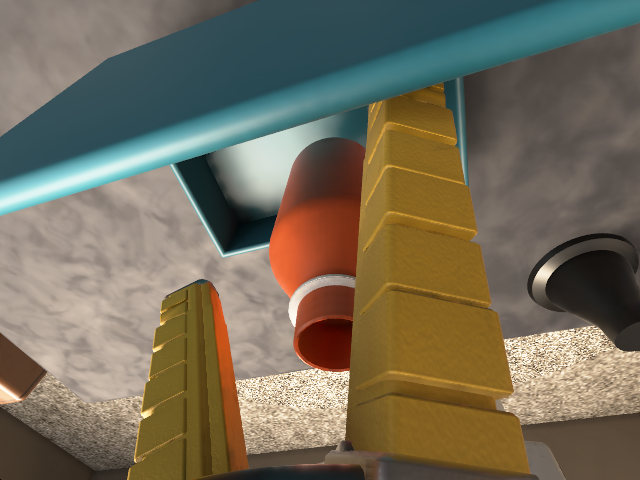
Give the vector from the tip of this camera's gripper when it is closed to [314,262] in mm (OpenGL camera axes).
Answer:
(-10, 1, 33)

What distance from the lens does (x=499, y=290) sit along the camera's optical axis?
31.4 centimetres

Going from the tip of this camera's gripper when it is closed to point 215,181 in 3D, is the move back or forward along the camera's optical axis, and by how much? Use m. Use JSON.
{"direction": "forward", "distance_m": 0.109}

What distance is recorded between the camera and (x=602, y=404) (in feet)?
5.834

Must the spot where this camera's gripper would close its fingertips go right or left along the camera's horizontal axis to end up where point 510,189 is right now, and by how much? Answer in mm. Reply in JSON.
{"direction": "right", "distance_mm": 144}

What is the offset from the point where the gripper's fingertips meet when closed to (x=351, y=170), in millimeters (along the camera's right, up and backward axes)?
(6, 40, -2)

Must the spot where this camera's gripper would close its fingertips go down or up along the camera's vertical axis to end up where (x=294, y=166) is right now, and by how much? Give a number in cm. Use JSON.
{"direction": "up", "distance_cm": 4.9}

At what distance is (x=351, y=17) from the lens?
8.1 cm

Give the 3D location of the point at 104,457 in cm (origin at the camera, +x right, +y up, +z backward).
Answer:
(-157.7, -159.1, -234.5)

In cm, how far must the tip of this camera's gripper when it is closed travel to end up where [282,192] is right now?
12.9

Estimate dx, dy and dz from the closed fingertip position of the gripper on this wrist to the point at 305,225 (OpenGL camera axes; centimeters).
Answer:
(-1.3, 1.4, 2.5)

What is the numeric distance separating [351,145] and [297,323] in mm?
113

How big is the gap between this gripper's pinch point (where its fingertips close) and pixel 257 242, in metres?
0.110

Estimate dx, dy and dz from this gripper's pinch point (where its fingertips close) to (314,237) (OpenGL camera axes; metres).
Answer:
(-0.010, 0.009, 0.029)

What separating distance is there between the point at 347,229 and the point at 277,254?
3.0cm

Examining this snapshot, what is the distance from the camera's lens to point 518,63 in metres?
0.209

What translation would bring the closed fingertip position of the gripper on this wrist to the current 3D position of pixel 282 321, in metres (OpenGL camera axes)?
(-0.049, -0.080, -0.207)

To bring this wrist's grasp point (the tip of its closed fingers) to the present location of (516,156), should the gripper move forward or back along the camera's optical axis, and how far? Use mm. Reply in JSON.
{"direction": "forward", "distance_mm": 101}

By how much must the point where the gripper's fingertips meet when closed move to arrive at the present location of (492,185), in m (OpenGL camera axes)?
(0.129, 0.052, -0.114)

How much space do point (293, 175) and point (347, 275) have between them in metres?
0.079
